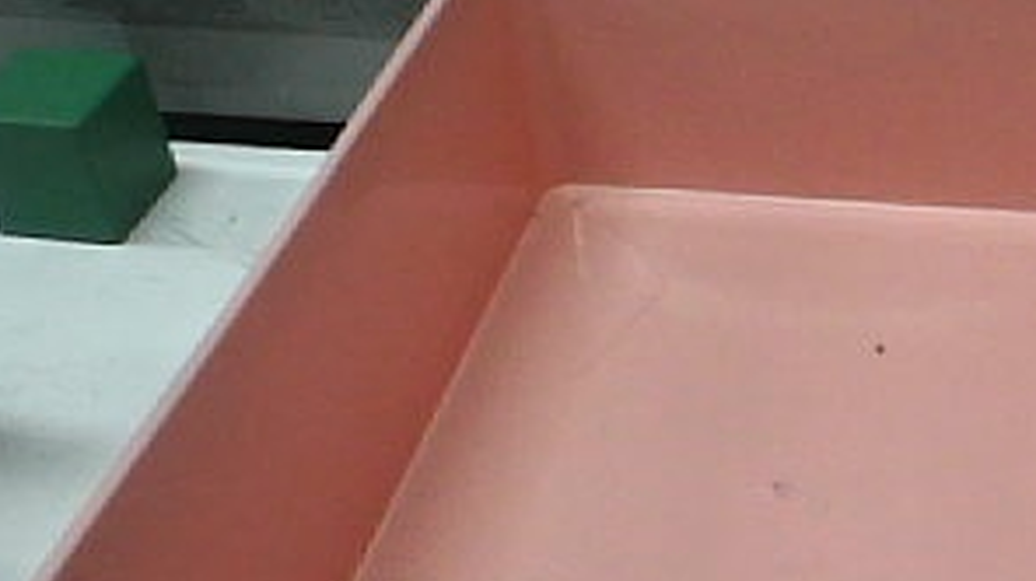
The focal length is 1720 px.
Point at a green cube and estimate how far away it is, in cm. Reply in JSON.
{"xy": [68, 145], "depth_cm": 58.7}
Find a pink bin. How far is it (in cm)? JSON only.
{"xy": [782, 292], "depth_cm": 55.8}
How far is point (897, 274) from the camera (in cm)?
56.1
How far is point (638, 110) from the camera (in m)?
0.59
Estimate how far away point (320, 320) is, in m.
0.44
